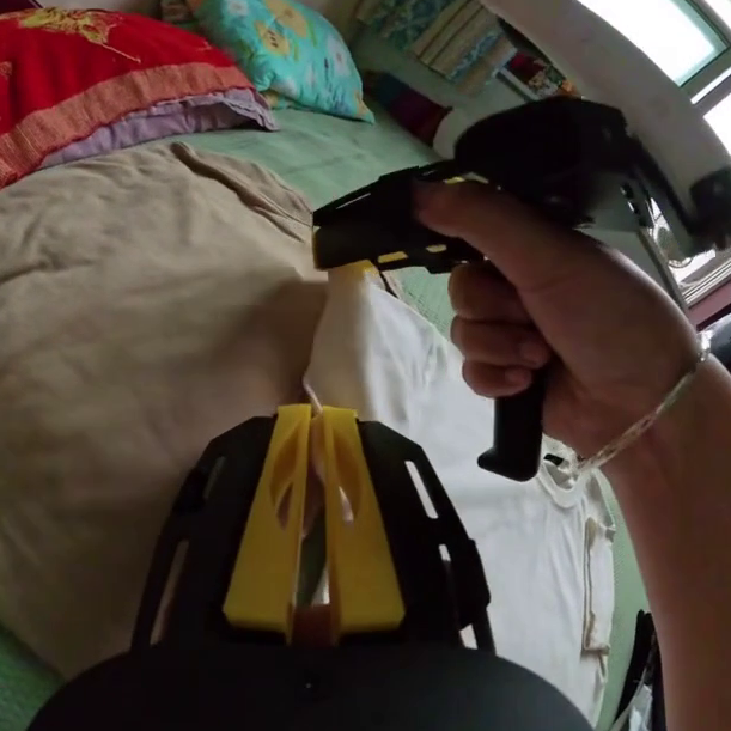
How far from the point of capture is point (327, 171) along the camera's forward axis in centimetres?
56.5

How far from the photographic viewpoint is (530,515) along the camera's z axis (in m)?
0.371

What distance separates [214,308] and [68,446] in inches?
4.87

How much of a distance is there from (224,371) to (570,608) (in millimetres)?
525

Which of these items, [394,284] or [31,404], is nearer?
[31,404]

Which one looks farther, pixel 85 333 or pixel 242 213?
pixel 242 213

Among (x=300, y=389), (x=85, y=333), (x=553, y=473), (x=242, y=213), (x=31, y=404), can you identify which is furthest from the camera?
(x=553, y=473)

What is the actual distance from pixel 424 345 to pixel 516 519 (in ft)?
0.749

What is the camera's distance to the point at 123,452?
13.7cm

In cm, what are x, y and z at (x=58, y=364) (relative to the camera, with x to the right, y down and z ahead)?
(-15.7, -0.9, 12.8)

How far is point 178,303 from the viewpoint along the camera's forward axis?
189 millimetres

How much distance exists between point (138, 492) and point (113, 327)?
94 mm

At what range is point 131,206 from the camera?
195 millimetres

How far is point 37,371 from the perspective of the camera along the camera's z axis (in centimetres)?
11.9

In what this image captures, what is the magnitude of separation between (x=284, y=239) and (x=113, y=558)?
280mm

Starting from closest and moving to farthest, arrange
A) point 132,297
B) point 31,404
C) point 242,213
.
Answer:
point 31,404, point 132,297, point 242,213

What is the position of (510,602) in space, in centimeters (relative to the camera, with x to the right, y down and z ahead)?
(16.5, 24.0, 28.4)

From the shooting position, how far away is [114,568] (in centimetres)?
11.3

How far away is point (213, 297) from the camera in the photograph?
0.209 meters

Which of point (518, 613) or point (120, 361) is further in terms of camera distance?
point (518, 613)

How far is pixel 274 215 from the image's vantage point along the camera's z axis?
311mm

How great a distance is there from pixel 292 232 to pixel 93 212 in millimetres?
180

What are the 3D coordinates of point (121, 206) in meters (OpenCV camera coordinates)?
(-0.168, -0.124, 0.190)
